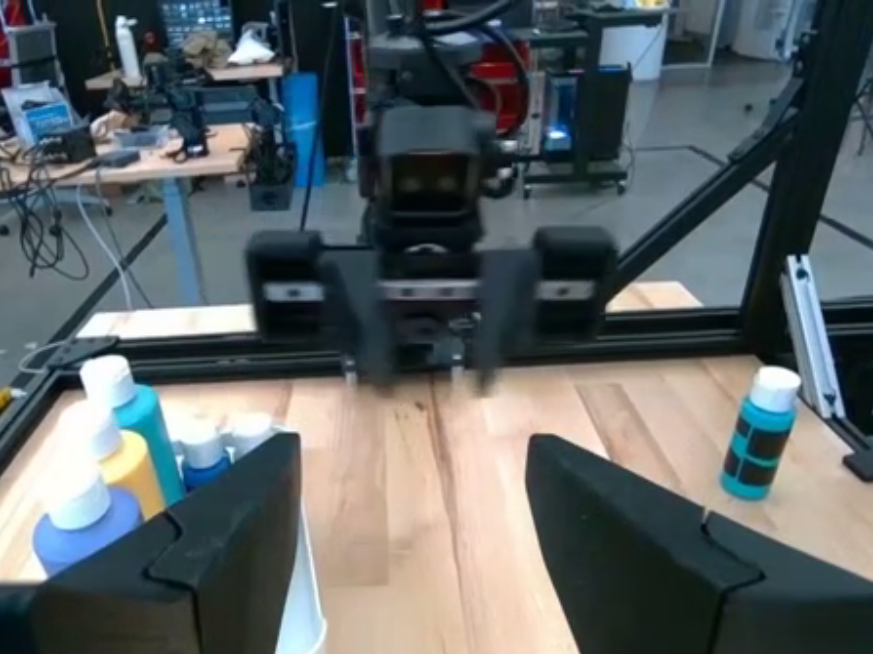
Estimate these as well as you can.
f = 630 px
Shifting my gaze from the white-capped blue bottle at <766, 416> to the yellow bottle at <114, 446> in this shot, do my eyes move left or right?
Left.

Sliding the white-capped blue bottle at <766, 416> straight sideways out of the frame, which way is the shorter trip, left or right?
Right.

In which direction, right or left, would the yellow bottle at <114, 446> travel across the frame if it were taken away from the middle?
Left.

